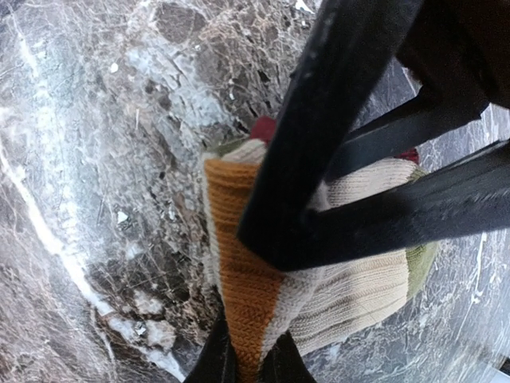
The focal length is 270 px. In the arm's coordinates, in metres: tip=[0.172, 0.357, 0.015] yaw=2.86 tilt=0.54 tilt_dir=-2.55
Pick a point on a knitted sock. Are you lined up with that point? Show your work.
Knitted sock: at (324, 303)
Going straight down, the gripper lands at: (244, 325)
Gap right in the image ≈ 0.028 m
Gap up in the image ≈ 0.009 m
Image right, in the arm's axes = (cos(yaw), sin(yaw)) = (cos(2.86), sin(2.86)) = (-0.961, 0.278)
Image up, in the arm's axes = (-sin(yaw), cos(yaw)) = (-0.278, -0.961)
Move = gap right × image right + gap up × image up = 0.028 × (-0.961, 0.278) + 0.009 × (-0.278, -0.961) = (-0.029, -0.001) m
Goal = tip + move = (0.172, 0.357) + (-0.029, -0.001) = (0.143, 0.356) m
Distance to move = √((-0.029)² + (-0.001)²) = 0.029 m
Lined up (within 0.02 m)? 0.029 ≥ 0.02, so no
